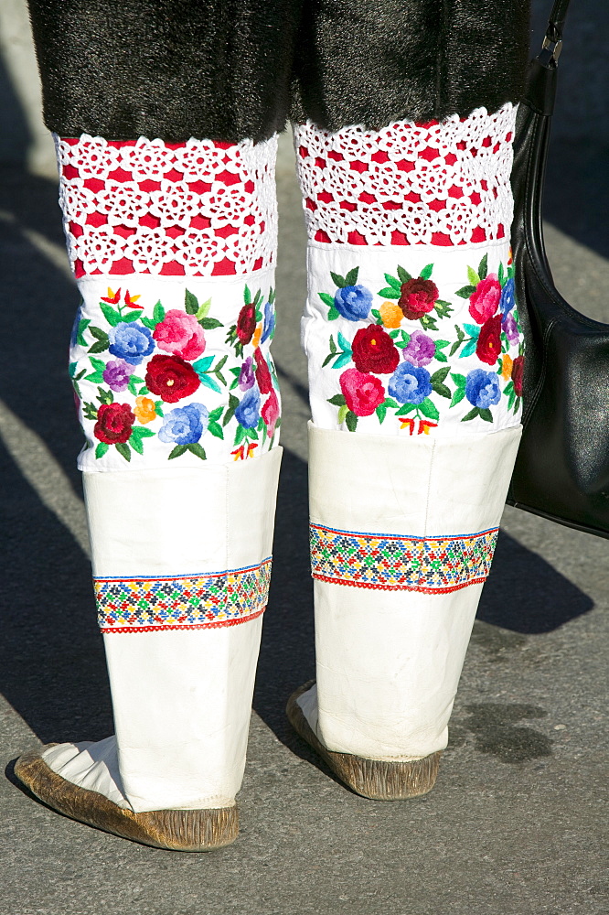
Give the depth of the white crochet lace trim at (167, 205) relative to the camera. [m] Just the number.
1.38

does the camera sit more than 4 metres from the pair of white boots
Answer yes or no.
no

Need depth of the colorful beadwork trim at (400, 559) from the camera. [m] Just the number.
1.52

Tell me the distance from the viewpoint to the surface at (483, 464). [m] Just the number.
1.51

Which is closest to the camera between the surface at (481, 665) and the surface at (586, 421)?
surface at (586, 421)

